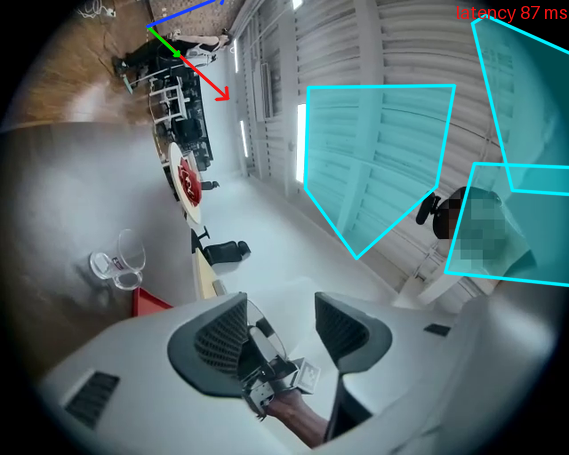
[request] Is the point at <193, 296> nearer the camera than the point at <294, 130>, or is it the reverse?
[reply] The point at <193, 296> is nearer.
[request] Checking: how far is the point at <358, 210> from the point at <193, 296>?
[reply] 2.53 m or so.
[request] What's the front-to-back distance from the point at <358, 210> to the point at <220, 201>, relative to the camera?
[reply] My estimate is 1.82 m.
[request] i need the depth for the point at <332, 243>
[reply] Roughly 2.49 m.
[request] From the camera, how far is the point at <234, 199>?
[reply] Around 4.09 m.
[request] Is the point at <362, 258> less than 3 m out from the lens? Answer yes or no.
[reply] yes
